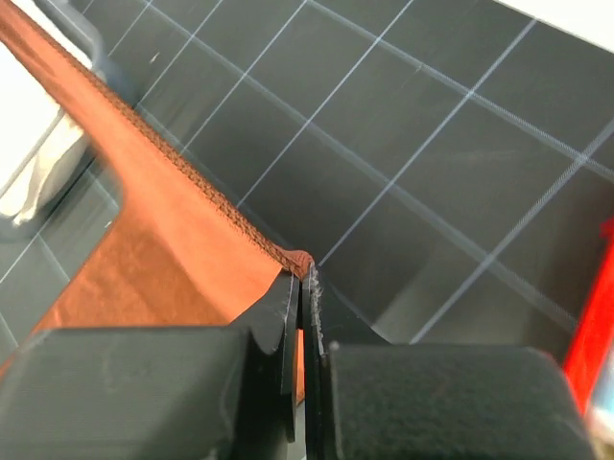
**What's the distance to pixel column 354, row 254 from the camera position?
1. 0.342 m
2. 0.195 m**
1. 0.342 m

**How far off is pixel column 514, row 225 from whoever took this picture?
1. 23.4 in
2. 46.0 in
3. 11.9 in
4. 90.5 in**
3. 11.9 in

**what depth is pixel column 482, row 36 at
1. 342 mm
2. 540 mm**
1. 342 mm

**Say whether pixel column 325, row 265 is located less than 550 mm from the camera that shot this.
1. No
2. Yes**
2. Yes

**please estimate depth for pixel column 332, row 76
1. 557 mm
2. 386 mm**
2. 386 mm

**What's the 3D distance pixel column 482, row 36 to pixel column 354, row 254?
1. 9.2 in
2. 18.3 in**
1. 9.2 in

